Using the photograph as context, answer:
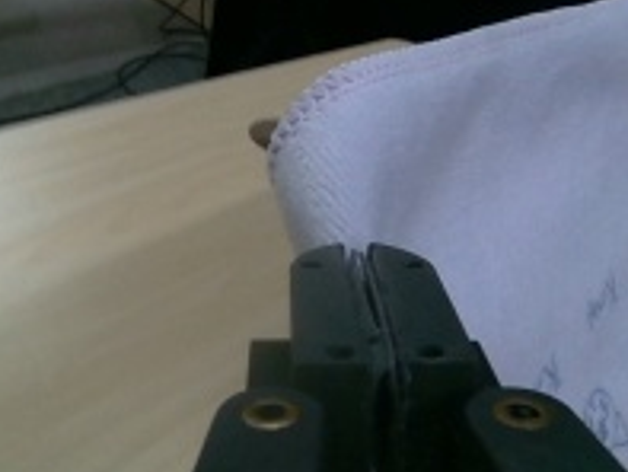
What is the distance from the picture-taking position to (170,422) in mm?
287

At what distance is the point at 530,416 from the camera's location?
72 mm

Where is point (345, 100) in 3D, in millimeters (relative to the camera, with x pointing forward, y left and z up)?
(162, -7, 31)

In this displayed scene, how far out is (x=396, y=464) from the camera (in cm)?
8.0

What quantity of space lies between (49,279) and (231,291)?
0.294 feet

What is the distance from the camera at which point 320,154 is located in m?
0.147

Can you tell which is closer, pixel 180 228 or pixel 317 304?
pixel 317 304

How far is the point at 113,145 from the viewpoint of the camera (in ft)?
1.419

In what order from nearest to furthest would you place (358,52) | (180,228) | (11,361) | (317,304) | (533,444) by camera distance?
1. (533,444)
2. (317,304)
3. (11,361)
4. (180,228)
5. (358,52)

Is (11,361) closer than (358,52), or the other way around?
(11,361)

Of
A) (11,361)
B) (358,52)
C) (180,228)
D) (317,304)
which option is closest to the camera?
(317,304)

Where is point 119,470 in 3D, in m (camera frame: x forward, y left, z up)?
(0.264, 0.076, -0.091)

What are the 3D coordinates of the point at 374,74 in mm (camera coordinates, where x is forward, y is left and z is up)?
(169, -14, 39)

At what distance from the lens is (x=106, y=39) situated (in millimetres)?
1957

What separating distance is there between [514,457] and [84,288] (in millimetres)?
298

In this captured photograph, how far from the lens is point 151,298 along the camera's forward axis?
338mm

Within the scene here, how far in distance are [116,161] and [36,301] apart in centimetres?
12.7

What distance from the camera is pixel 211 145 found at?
45.8 cm

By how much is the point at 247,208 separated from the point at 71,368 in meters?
0.154

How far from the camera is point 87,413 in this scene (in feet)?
0.919

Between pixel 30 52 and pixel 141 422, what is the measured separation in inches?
68.57

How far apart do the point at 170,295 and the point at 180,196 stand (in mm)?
82

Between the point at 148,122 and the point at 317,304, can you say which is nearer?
the point at 317,304
